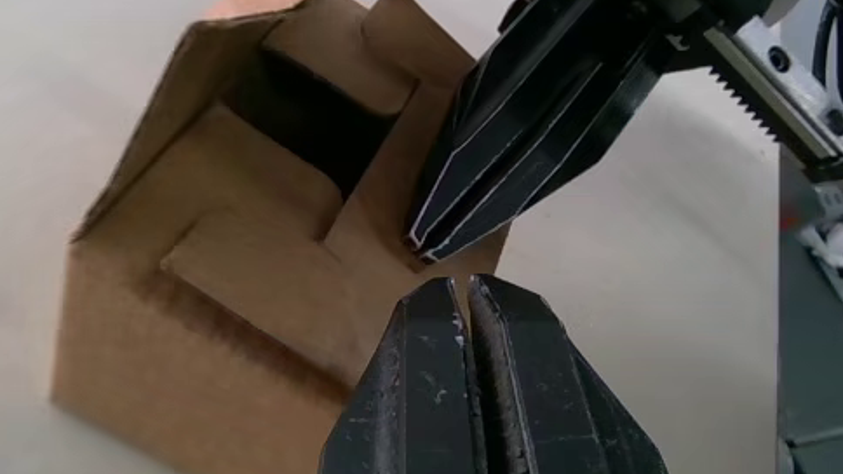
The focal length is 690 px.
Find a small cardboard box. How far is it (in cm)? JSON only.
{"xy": [241, 264], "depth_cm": 11.4}
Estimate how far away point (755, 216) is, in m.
0.31
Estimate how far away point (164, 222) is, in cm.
11.3
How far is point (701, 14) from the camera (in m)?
0.14
